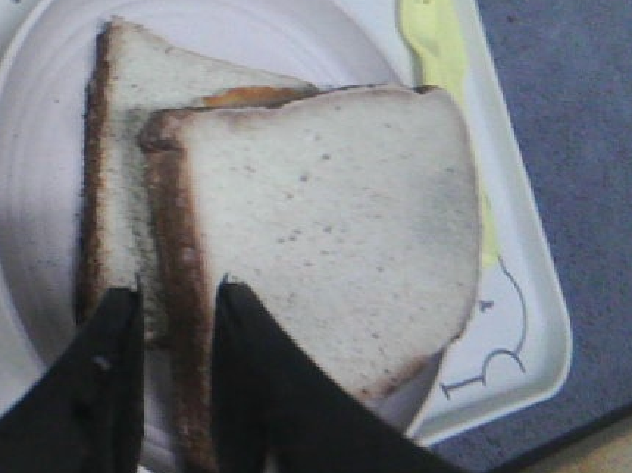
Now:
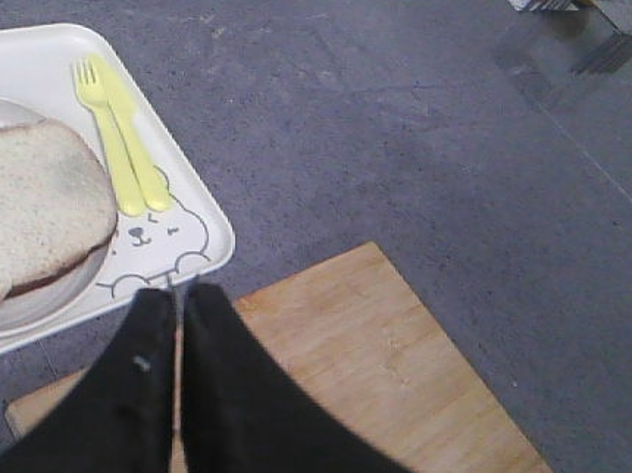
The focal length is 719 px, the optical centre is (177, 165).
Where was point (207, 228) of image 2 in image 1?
[527, 309]
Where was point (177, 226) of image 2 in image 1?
[491, 299]
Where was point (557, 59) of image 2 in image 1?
out of view
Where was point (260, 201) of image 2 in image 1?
[584, 277]
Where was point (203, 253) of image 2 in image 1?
[517, 355]
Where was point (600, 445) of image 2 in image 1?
out of view
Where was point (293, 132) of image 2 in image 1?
[627, 170]
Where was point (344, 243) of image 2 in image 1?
out of view
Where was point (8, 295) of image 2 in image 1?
hidden
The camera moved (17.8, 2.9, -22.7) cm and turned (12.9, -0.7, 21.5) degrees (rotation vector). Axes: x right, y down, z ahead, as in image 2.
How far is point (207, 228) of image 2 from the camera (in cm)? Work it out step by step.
Same point in image 1: (527, 309)
Lens distortion: small
Without the rotation = (527, 309) rotated by (-12.9, 0.7, -21.5) degrees = (617, 332)
Disparity in x = 617 - 207 = 410 px
Pixels from centre = 617 - 177 = 440 px
Depth = (focal length * move right - pixels from centre * move ahead) / disparity = (719 * 17.8 - 440 * (-22.7)) / 410 = (12798.2 - (-9988)) / 410 = 22786.2 / 410 = 55.6 cm
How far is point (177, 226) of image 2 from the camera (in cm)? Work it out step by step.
Same point in image 1: (491, 299)
Lens distortion: small
Without the rotation = (491, 299) rotated by (-12.9, 0.7, -21.5) degrees = (577, 336)
Disparity in x = 577 - 177 = 400 px
Pixels from centre = 577 - 177 = 400 px
Depth = (focal length * move right - pixels from centre * move ahead) / disparity = (719 * 17.8 - 400 * (-22.7)) / 400 = (12798.2 - (-9080)) / 400 = 21878.2 / 400 = 54.7 cm
